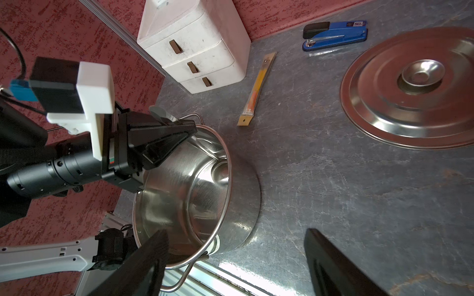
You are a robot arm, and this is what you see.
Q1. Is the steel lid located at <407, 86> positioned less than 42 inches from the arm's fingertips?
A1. yes

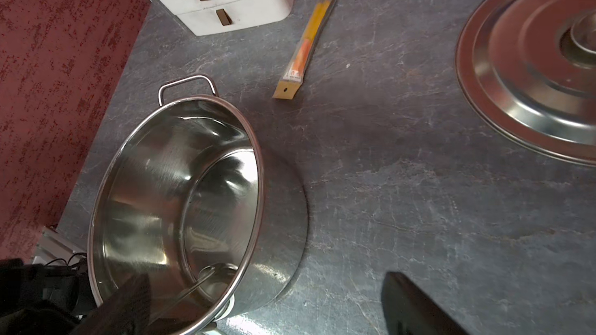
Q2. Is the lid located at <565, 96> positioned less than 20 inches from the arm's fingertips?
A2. yes

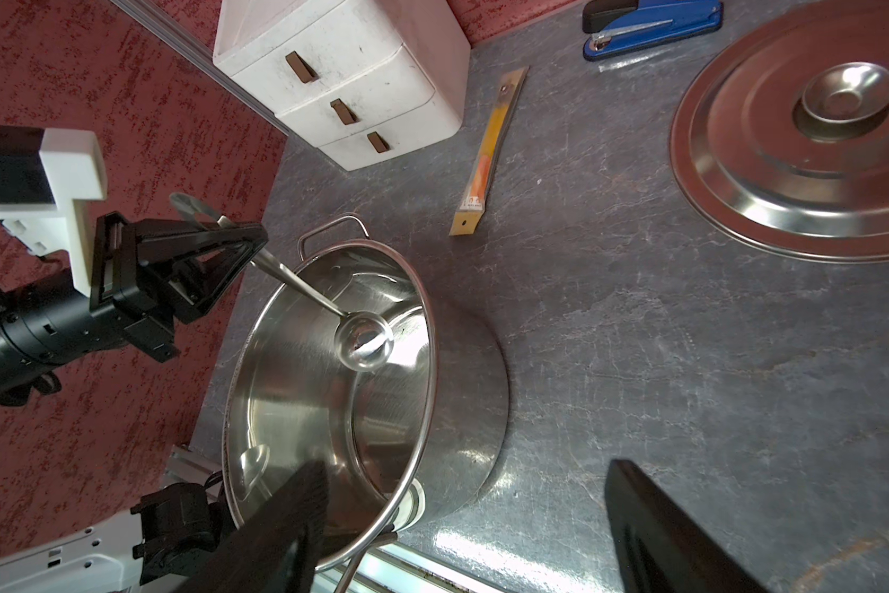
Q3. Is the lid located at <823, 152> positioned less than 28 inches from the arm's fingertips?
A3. yes

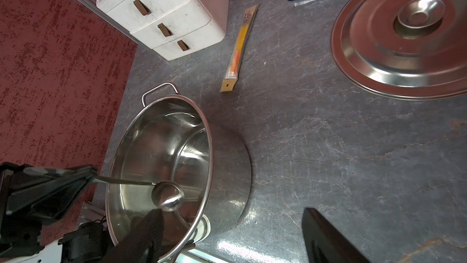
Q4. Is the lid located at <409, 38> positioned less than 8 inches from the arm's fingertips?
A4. no

